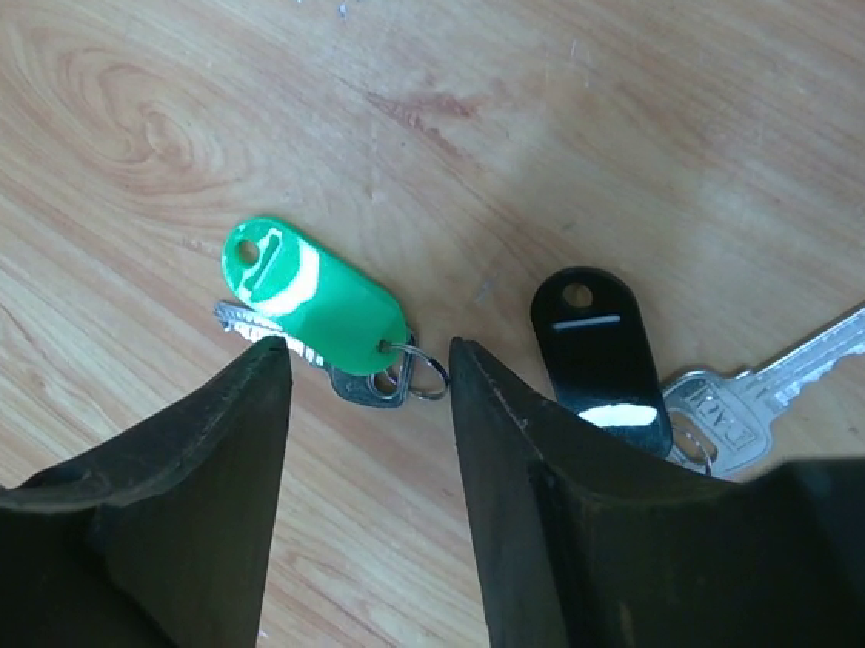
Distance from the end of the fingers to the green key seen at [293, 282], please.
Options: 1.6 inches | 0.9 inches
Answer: 0.9 inches
